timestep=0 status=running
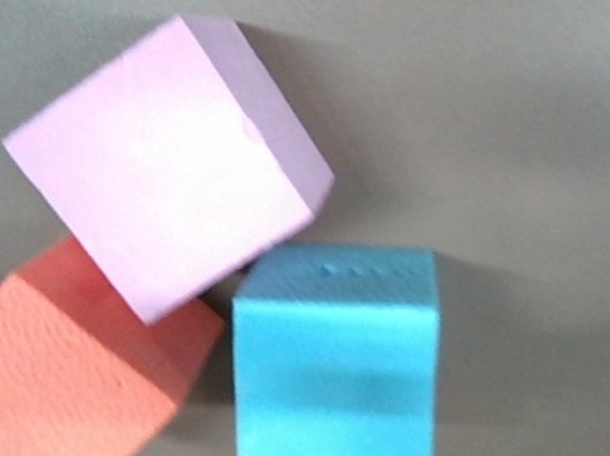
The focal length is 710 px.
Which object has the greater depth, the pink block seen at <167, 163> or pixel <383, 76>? Pixel <383, 76>
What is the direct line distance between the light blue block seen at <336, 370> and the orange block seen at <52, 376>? Roughly 8.2 centimetres
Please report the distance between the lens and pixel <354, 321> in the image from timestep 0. Roughly 20.4 centimetres
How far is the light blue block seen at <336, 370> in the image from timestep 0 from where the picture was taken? Roughly 20.8 centimetres
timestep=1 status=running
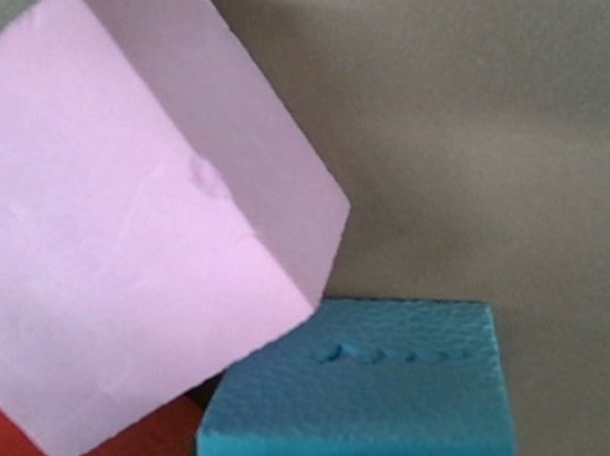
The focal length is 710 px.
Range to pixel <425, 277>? Roughly 17.7 centimetres
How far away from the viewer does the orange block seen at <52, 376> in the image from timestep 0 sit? Roughly 21.9 centimetres
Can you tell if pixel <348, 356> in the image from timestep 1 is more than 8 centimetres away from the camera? Yes
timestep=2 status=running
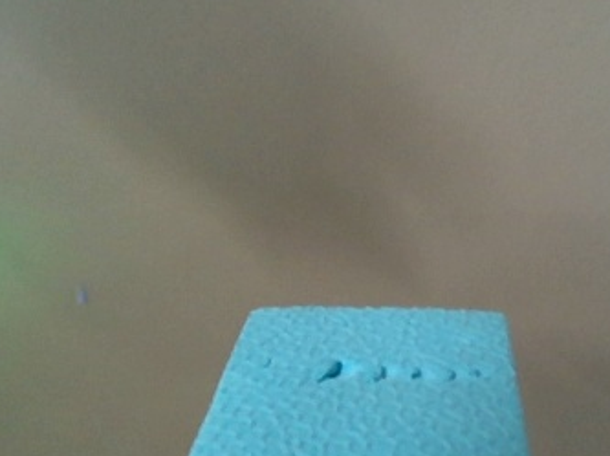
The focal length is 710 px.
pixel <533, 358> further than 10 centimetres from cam Yes
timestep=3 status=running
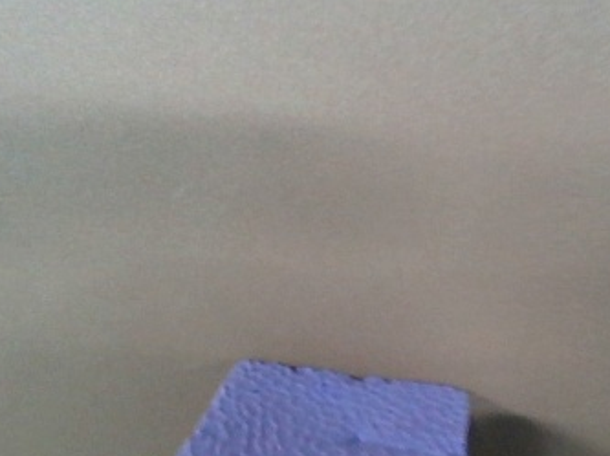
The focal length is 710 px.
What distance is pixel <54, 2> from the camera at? Roughly 16.8 centimetres
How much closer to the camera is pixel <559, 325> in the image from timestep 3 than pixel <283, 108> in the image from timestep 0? 7.6 centimetres
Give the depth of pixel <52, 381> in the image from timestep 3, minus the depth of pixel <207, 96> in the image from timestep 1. 6.2 centimetres
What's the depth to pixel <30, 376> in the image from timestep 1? Roughly 13.0 centimetres
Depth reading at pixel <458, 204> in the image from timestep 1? Roughly 16.9 centimetres
